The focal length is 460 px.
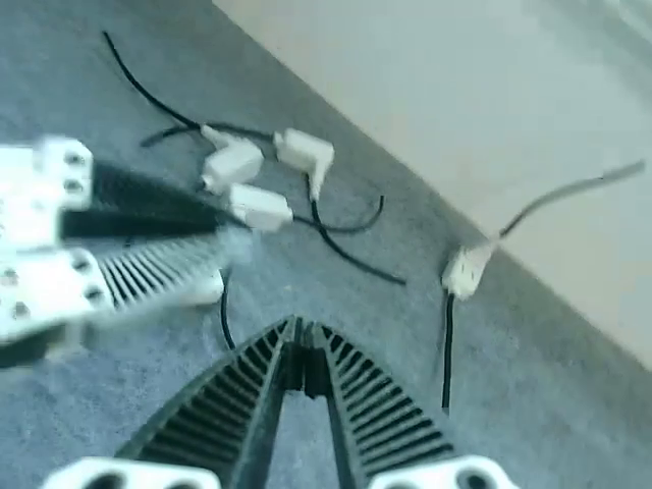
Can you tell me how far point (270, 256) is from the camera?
36.6cm

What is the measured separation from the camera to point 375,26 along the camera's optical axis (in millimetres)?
483

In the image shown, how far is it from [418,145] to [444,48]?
0.354ft

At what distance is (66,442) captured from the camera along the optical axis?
0.23 metres

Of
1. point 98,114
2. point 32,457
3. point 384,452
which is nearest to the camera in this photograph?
point 384,452

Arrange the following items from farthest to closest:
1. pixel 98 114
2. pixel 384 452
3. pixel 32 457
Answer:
pixel 98 114 → pixel 32 457 → pixel 384 452

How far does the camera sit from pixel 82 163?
0.15 meters

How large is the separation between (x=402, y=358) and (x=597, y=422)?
0.23 m

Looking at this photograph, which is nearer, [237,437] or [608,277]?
[237,437]

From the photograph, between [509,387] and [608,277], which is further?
[608,277]

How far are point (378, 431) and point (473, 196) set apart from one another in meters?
0.48

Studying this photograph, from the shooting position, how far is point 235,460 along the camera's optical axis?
0.263ft

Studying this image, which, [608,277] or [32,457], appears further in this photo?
[608,277]

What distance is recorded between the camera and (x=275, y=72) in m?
0.52

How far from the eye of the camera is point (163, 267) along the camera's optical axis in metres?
0.15

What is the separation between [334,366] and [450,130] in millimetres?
444

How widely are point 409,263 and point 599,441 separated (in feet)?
0.81

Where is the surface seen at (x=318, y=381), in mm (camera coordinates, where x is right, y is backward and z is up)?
(-5, -111, -33)

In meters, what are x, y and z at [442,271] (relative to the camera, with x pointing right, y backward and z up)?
(0.105, -0.466, -0.027)

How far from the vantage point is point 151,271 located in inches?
5.77

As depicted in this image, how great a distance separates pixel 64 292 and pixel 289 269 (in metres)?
0.25

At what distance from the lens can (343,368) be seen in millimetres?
105

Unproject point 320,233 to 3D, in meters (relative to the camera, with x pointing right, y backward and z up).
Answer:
(-0.017, -0.408, 0.010)
